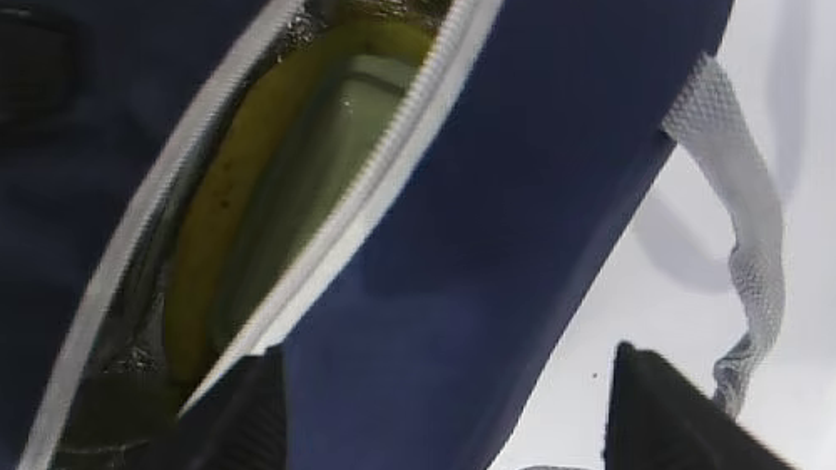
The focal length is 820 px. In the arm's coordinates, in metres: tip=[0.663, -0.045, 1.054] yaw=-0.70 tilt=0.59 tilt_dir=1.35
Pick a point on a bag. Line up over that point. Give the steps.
Bag: pixel (514, 149)
Spot straight below the gripper: (598, 343)
Error right in the image ≈ 0.005 m, ignoring height (the point only appears left of the landing spot because of the viewpoint)
Error up in the image ≈ 0.045 m
Image right, in the arm's axes = (cos(yaw), sin(yaw)) = (cos(-0.70), sin(-0.70)) = (0.765, -0.644)
Image up, in the arm's axes = (-sin(yaw), cos(yaw)) = (0.644, 0.765)
Move = error right × image right + error up × image up = 0.005 × (0.765, -0.644) + 0.045 × (0.644, 0.765) = (0.033, 0.031) m
New position = tip + move = (0.663, -0.045) + (0.033, 0.031) = (0.696, -0.014) m
Distance to move = √(0.033² + 0.031²) = 0.045 m
Lined up before moving (within 0.02 m)? 0.045 ≥ 0.02, so no
